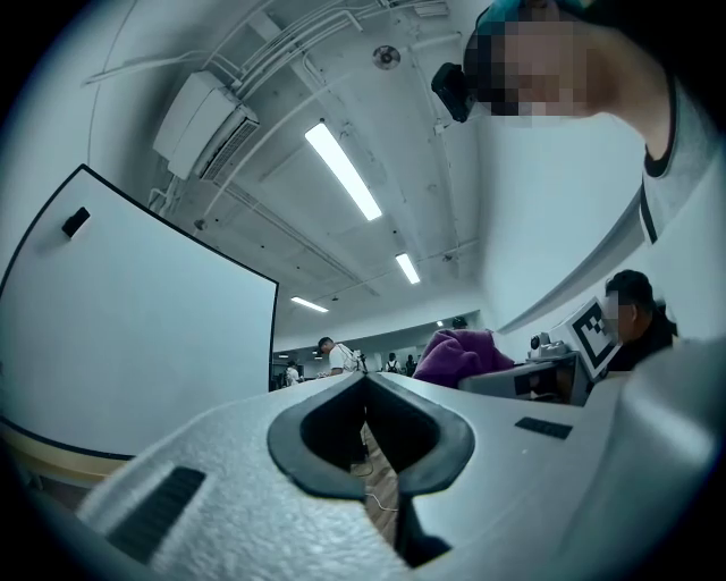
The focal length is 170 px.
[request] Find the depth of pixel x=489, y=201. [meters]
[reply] 1.88
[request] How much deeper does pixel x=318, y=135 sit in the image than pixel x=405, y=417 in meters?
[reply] 1.05
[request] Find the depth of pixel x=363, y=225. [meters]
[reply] 2.88
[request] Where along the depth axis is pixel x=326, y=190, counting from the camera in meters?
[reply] 2.21
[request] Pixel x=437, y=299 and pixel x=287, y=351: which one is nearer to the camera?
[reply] pixel x=437, y=299
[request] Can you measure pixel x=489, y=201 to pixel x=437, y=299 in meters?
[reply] 2.95
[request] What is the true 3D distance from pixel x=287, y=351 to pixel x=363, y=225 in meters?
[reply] 5.48
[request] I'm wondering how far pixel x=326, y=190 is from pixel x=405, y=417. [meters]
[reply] 2.63
